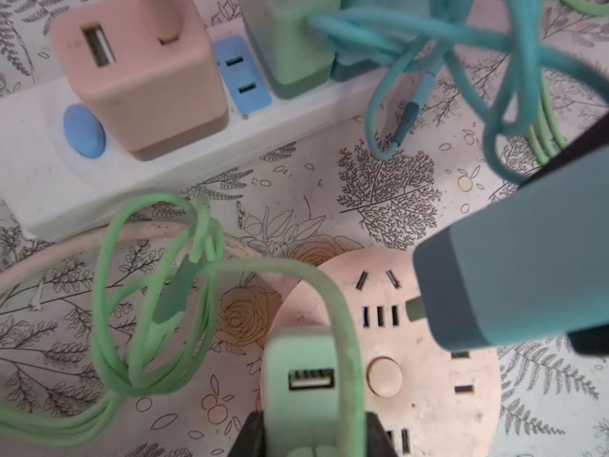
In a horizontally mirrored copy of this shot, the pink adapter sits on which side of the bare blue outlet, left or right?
right
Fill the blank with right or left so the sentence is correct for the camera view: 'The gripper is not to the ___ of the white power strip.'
left
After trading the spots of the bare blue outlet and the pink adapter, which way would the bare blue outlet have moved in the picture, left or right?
left
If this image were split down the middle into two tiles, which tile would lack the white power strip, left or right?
right
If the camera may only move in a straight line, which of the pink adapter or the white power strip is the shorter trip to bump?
the pink adapter
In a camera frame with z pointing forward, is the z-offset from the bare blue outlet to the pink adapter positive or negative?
negative
